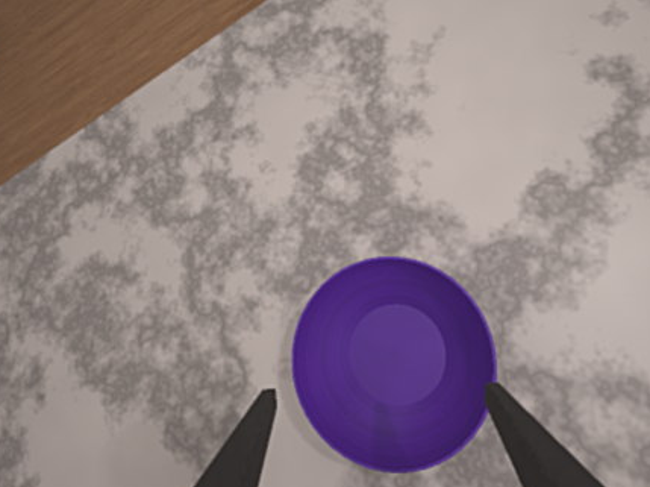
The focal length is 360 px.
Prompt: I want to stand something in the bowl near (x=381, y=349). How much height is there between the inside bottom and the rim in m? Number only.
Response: 0.041

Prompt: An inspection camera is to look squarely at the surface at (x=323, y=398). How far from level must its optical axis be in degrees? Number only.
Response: 32

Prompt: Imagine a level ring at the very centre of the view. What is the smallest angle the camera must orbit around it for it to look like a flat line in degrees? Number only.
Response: 67

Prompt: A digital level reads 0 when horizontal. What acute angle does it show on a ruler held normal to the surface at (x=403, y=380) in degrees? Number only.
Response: 90

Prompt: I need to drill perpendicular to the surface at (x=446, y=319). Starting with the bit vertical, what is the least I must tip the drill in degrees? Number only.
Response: 46

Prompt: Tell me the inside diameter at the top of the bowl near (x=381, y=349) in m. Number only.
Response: 0.126

